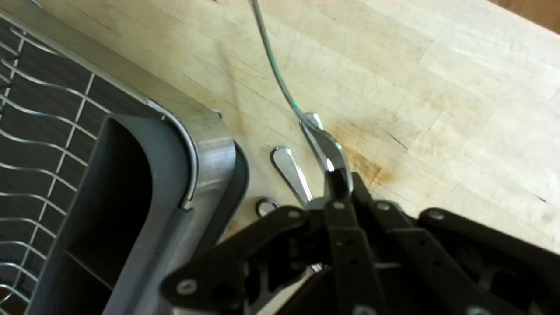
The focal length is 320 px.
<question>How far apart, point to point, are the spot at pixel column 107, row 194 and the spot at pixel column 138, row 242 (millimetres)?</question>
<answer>About 53mm.</answer>
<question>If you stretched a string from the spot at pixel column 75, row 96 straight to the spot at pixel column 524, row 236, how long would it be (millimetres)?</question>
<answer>About 435mm.</answer>
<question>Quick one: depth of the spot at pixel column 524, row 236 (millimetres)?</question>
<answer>About 274mm.</answer>
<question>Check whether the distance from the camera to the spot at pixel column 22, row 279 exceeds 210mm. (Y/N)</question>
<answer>Y.</answer>
